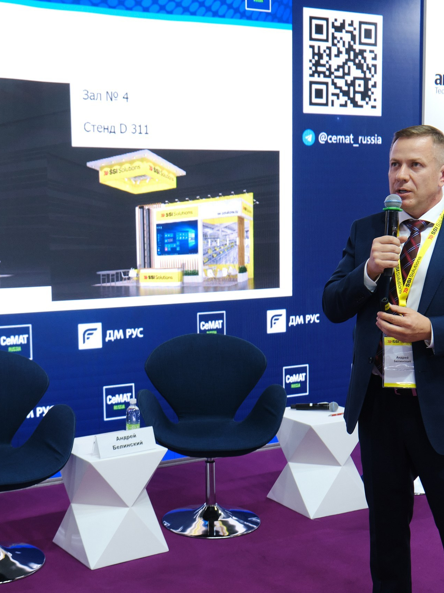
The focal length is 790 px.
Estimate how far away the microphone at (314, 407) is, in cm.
428.1
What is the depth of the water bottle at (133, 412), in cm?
370.4
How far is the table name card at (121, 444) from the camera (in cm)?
356.6
